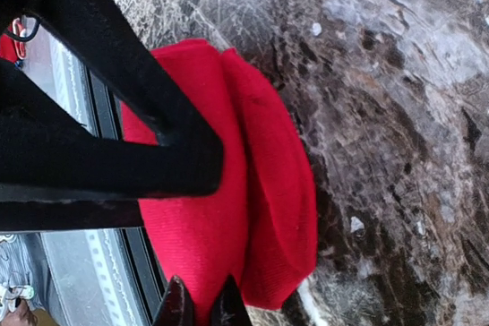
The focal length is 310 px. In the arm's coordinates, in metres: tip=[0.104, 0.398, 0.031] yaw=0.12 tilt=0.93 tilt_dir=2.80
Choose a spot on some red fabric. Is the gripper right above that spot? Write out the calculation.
Red fabric: at (251, 231)
Where the gripper would land: (237, 276)
Error right in the image ≈ 0.004 m
Error up in the image ≈ 0.016 m
Image right, in the arm's axes = (cos(yaw), sin(yaw)) = (cos(0.12), sin(0.12)) = (0.993, 0.120)
Image up, in the arm's axes = (-sin(yaw), cos(yaw)) = (-0.120, 0.993)
Move = error right × image right + error up × image up = 0.004 × (0.993, 0.120) + 0.016 × (-0.120, 0.993) = (0.002, 0.016) m
Target = tip + move = (0.104, 0.398) + (0.002, 0.016) = (0.106, 0.414) m
Length of the move = √(0.002² + 0.016²) = 0.016 m
Lined up (within 0.02 m)? 0.016 < 0.02, so yes
